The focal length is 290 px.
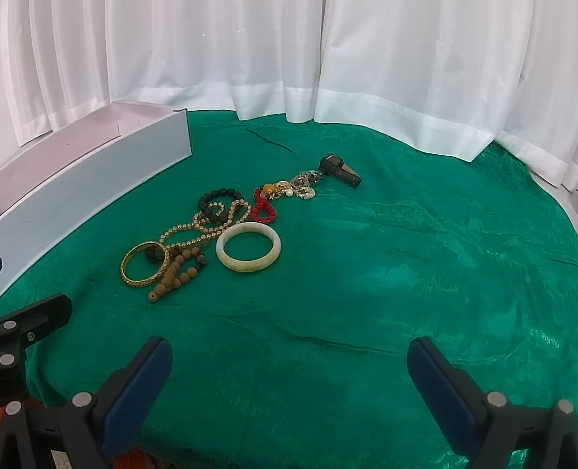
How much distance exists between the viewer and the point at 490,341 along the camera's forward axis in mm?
231

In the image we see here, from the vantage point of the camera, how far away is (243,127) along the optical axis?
0.60m

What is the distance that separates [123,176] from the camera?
404mm

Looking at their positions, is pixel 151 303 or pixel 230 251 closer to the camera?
pixel 151 303

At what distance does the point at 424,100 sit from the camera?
51.6cm

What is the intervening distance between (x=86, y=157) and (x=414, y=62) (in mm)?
647

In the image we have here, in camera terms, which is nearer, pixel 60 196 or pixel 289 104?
pixel 60 196

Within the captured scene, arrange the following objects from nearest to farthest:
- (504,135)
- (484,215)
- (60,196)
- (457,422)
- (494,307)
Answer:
(457,422)
(494,307)
(60,196)
(484,215)
(504,135)

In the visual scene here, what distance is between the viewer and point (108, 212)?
39.1cm

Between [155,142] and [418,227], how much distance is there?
0.43 meters

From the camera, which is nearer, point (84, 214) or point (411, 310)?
point (411, 310)

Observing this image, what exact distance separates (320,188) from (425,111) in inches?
13.25

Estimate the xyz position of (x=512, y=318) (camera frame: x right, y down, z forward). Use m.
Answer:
(0.266, 0.095, 0.248)

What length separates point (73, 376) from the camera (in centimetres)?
19.0

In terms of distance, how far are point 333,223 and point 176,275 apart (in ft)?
0.67

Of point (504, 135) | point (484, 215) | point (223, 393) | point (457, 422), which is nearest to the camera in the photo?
point (457, 422)

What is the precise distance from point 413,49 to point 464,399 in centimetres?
64.6

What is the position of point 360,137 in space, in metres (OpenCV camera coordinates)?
(0.153, -0.208, 0.569)

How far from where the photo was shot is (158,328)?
0.24 m

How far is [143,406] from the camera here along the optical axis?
0.229 ft

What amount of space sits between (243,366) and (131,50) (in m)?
0.83

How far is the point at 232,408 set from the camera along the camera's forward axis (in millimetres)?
193

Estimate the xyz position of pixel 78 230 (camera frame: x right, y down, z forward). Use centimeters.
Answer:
(-32.8, -1.2, 35.5)
